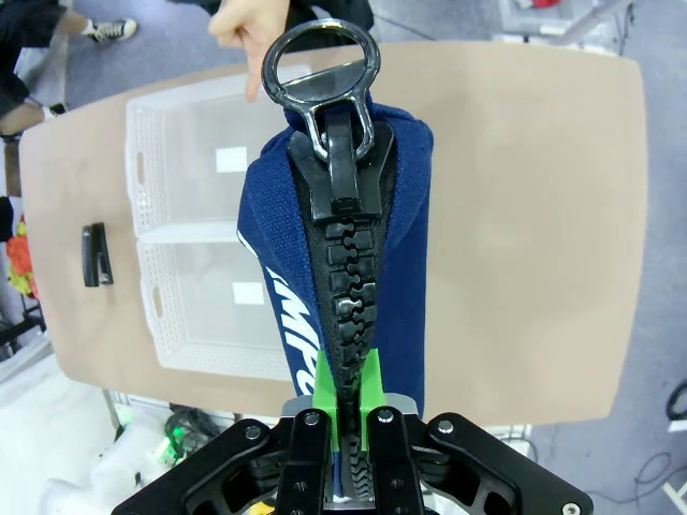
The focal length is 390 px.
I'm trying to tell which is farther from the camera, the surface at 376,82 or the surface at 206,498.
the surface at 376,82
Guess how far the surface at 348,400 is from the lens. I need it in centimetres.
11.9 centimetres
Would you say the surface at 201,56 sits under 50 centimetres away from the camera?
no
